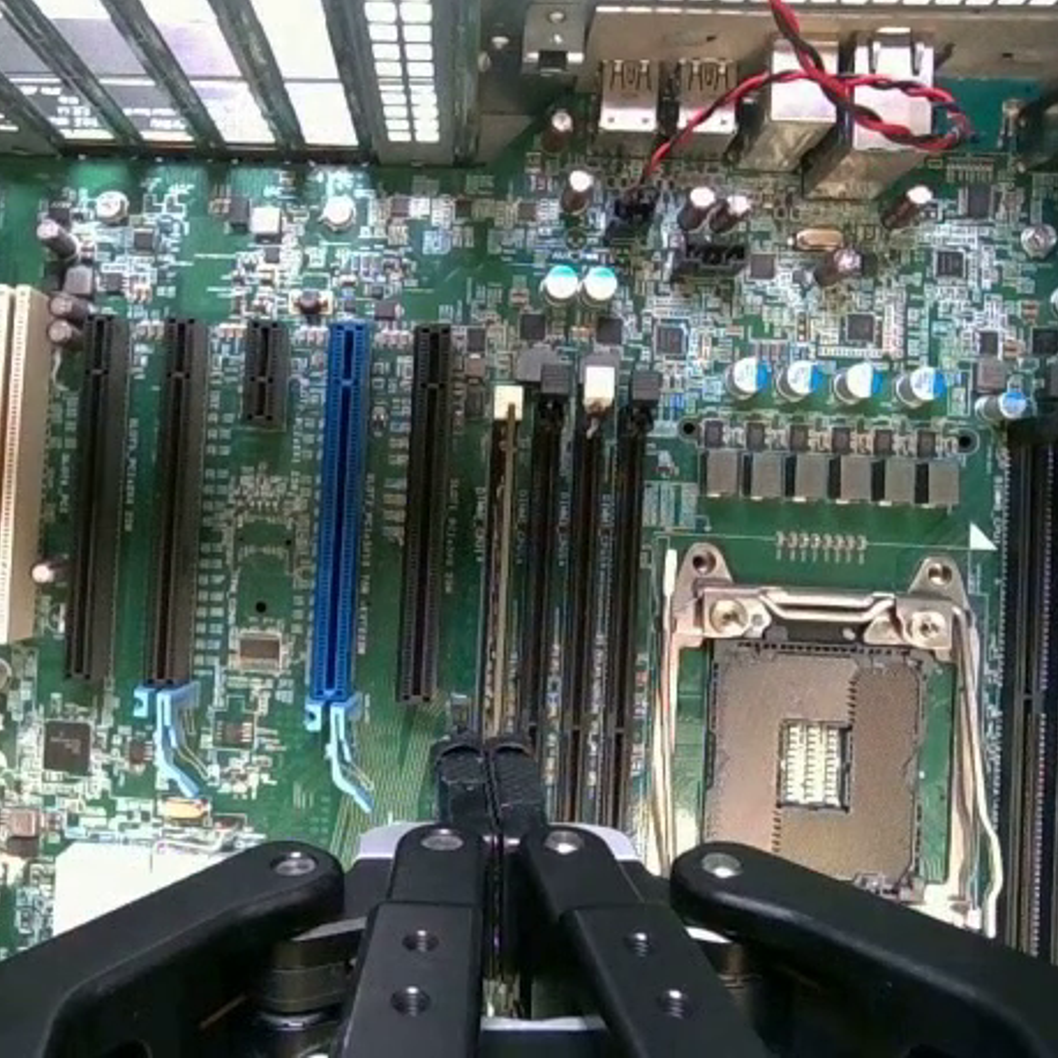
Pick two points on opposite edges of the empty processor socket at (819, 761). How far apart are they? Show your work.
Real span: about 4.6 cm
Edges: (715, 757), (912, 766)
Span in the image = sqrt((912 - 715)^2 + (766 - 757)^2) = 197 px
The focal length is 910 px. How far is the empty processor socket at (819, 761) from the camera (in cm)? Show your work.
Distance = focal length * real span / span in the image = 910 * 4.6 / 197 = 21.2 cm
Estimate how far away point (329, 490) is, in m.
0.22
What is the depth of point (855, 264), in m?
0.21
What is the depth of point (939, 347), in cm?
21.8
